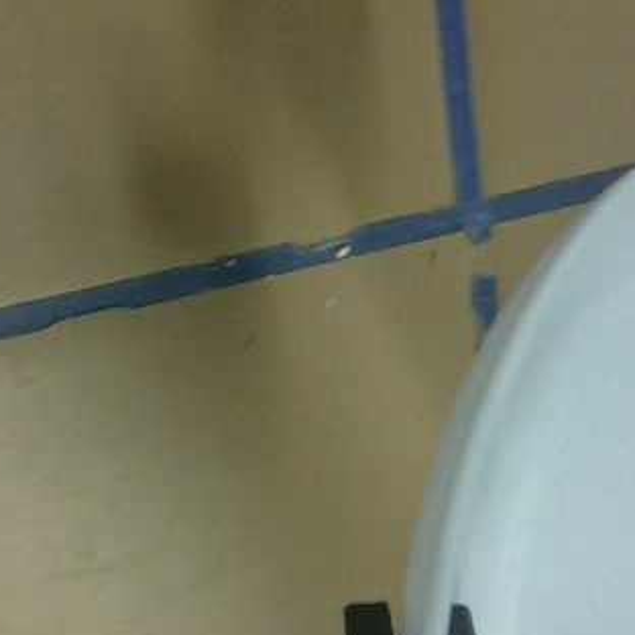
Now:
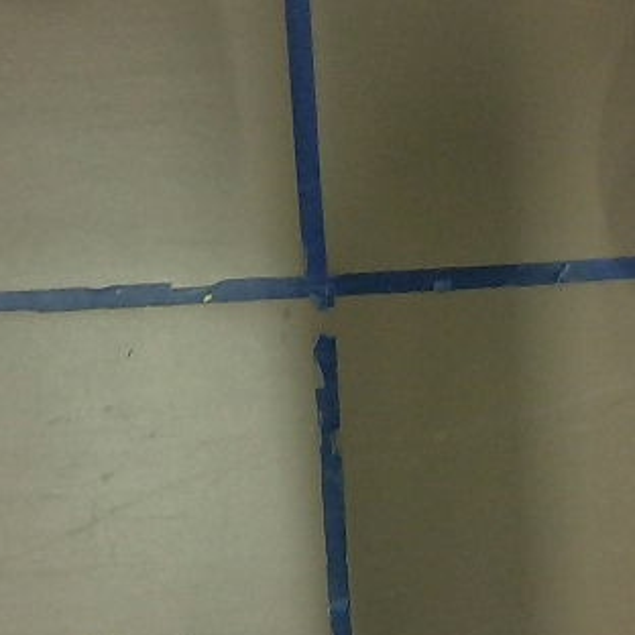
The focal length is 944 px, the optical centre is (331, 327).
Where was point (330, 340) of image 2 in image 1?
[490, 281]
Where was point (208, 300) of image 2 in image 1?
[343, 255]
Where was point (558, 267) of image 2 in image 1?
out of view
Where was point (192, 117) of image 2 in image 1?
[301, 19]
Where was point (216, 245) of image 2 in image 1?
[347, 184]
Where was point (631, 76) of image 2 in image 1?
out of view
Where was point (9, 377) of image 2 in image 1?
[99, 403]
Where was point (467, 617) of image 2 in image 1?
out of view
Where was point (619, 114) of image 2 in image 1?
out of view
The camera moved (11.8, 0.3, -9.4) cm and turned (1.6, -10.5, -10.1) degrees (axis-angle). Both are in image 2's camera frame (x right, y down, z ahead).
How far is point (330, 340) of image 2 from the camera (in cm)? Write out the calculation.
Match in image 1: (490, 281)
Lens distortion: small
Without the rotation = (490, 281) rotated by (-1.6, 10.5, 10.1) degrees = (678, 351)
Parallax in x = 678 - 330 = 348 px
Pixels from centre = 678 - 331 = 347 px
Depth = (focal length * move right - pixels from centre * move ahead) / parallax = (944 * 11.8 - 347 * (-9.4)) / 348 = (11139.2 - (-3261.8)) / 348 = 14401 / 348 = 41.4 cm
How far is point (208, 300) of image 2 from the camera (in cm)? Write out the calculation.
Match in image 1: (343, 255)
Lens distortion: small
Without the rotation = (343, 255) rotated by (-1.6, 10.5, 10.1) degrees = (528, 299)
Parallax in x = 528 - 208 = 320 px
Pixels from centre = 528 - 331 = 197 px
Depth = (focal length * move right - pixels from centre * move ahead) / parallax = (944 * 11.8 - 197 * (-9.4)) / 320 = (11139.2 - (-1851.8)) / 320 = 12991 / 320 = 40.6 cm
